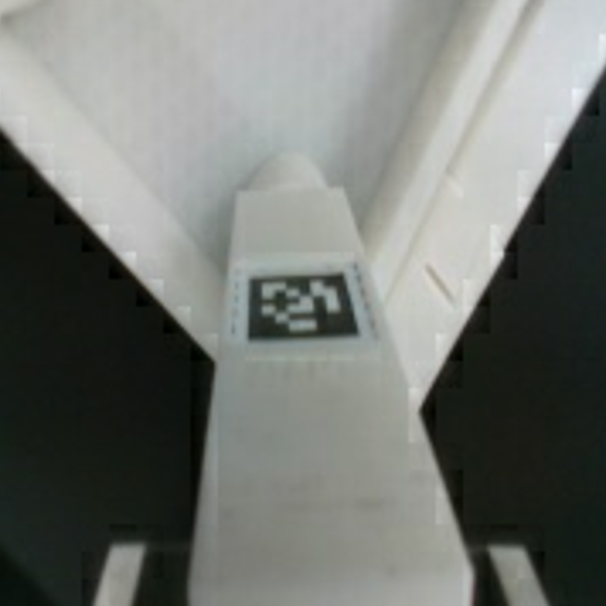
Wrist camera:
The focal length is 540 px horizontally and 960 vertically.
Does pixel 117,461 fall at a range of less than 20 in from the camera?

yep

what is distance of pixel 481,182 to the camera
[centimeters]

about 15.6 cm

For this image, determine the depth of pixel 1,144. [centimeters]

about 17.6 cm

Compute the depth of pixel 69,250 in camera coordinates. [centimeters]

about 18.3 cm

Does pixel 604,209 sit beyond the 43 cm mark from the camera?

nope

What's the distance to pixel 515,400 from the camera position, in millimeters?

about 200 mm

